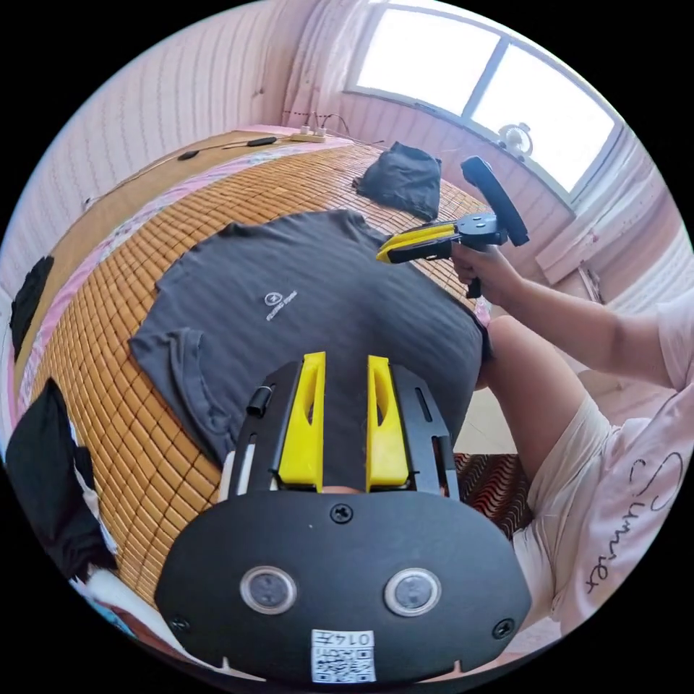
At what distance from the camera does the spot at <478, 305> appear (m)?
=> 0.466 m
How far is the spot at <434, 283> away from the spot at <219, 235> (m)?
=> 0.523 m
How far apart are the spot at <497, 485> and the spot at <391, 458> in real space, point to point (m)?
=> 0.573 m
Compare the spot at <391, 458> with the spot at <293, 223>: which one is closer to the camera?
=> The spot at <391, 458>
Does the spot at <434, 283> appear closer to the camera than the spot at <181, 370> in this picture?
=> Nope
